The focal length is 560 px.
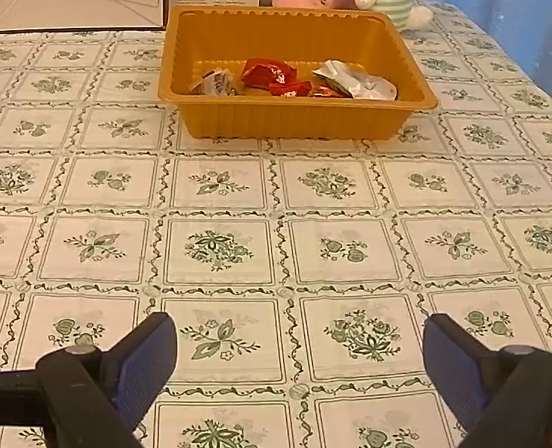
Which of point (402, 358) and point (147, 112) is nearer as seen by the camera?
point (402, 358)

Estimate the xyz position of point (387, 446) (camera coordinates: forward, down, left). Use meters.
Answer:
(0.330, 0.140, -0.068)

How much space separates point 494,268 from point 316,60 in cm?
36.7

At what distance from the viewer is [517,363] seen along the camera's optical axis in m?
0.094

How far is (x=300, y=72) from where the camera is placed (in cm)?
67.6

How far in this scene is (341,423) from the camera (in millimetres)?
341

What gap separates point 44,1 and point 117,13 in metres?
0.110

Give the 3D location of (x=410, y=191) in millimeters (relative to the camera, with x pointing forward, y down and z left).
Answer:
(523, -30, -127)

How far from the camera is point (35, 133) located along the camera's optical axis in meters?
0.551

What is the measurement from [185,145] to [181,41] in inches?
5.63

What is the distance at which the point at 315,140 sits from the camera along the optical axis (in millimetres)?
578

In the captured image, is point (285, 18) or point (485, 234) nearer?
point (485, 234)

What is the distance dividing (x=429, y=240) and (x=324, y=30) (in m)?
0.329

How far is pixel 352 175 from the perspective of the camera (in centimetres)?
53.7

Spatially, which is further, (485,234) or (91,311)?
(485,234)

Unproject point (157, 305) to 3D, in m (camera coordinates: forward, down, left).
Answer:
(0.403, 0.060, 0.086)

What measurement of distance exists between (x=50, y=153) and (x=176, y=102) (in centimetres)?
14.5

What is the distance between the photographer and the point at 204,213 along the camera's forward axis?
484 mm

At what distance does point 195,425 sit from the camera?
1.096 ft

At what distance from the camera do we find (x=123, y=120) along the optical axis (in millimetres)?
578

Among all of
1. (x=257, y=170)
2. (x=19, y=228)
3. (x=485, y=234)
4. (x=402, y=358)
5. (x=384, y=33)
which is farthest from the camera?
(x=384, y=33)

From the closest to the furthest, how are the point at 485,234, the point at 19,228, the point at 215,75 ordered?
1. the point at 19,228
2. the point at 485,234
3. the point at 215,75

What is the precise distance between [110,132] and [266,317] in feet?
0.913
